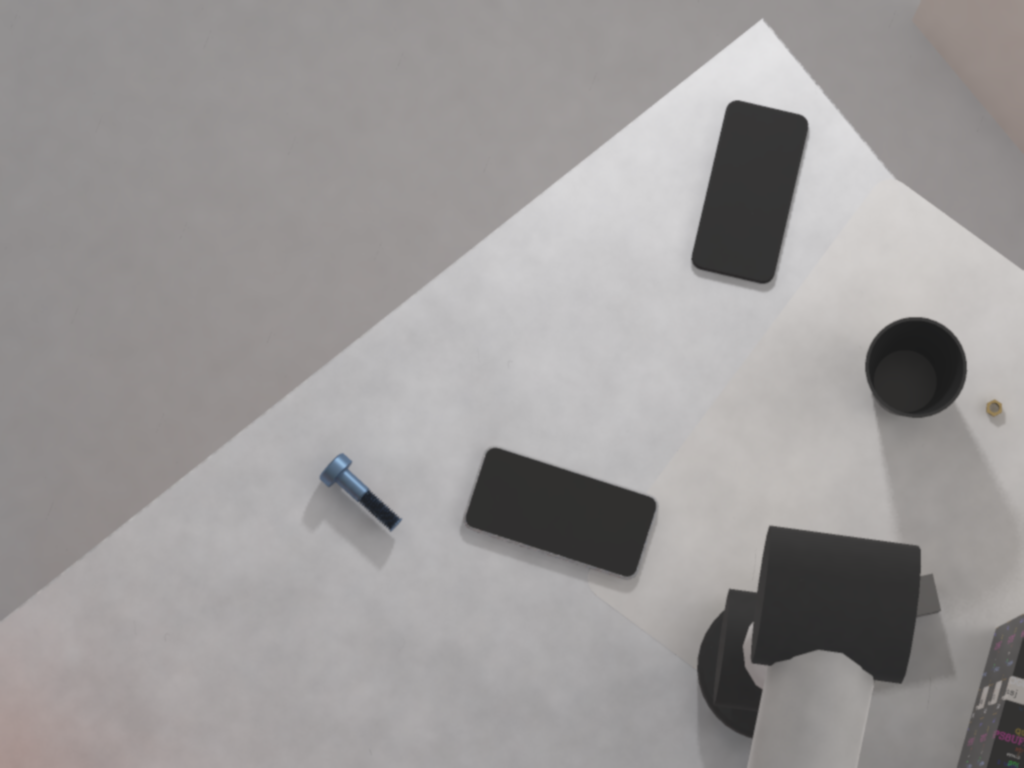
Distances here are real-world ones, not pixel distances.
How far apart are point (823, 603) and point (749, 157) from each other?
820 mm

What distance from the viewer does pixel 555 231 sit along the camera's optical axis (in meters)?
3.245

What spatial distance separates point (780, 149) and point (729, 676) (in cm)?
51.8

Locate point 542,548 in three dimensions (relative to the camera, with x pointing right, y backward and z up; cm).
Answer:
(2.6, -320.0, -14.1)

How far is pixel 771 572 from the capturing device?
8.216 feet

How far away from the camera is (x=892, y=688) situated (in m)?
3.192

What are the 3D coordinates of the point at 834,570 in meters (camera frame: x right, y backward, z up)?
(0.217, -2.508, -0.125)

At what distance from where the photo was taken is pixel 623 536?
3.202 meters

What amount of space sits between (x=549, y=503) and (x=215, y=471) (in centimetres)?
28.9

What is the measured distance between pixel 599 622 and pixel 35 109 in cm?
118.8

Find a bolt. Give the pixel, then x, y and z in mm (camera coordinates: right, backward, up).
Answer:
[358,490], at (-131, -3193, -91)

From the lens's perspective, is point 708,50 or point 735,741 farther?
point 708,50

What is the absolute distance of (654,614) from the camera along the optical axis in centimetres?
320.1

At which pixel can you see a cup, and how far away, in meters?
(915,367), 3.225 meters

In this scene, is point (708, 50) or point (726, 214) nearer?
point (726, 214)

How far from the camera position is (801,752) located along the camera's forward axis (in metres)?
2.513

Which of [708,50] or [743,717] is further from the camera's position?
[708,50]

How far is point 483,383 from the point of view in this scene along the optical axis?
3.228 m

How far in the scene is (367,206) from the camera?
13.383ft
